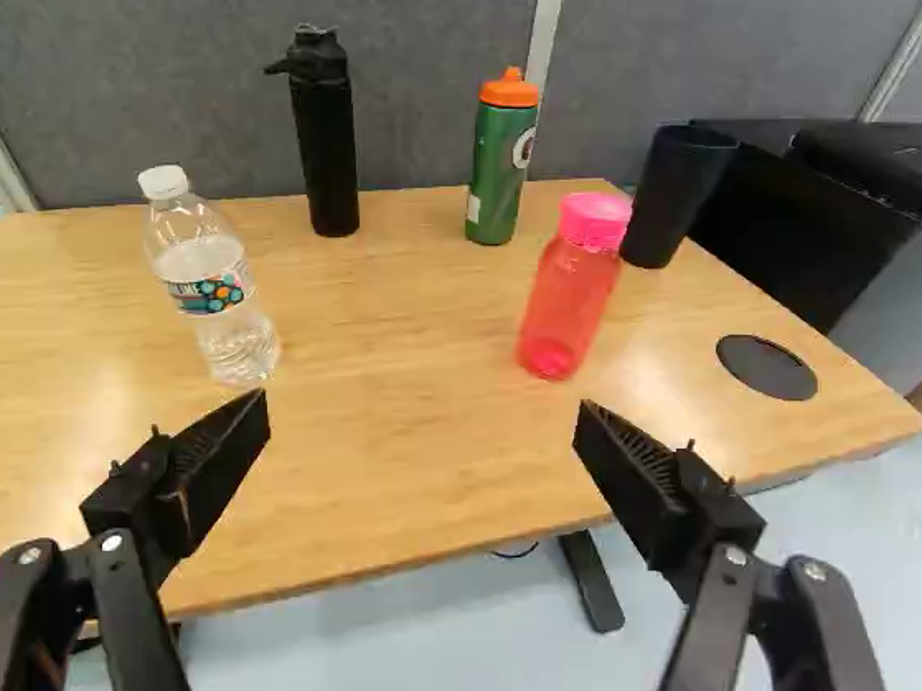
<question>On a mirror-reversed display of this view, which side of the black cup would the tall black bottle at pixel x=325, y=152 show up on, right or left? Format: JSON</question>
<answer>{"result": "right"}</answer>
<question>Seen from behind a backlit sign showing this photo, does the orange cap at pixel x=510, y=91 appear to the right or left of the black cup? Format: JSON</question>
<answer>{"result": "right"}</answer>
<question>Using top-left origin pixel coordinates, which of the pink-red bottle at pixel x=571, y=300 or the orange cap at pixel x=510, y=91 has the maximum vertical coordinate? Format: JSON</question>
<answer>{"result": "the pink-red bottle"}</answer>
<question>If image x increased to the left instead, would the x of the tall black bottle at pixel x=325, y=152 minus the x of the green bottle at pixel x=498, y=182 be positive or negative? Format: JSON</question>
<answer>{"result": "positive"}</answer>
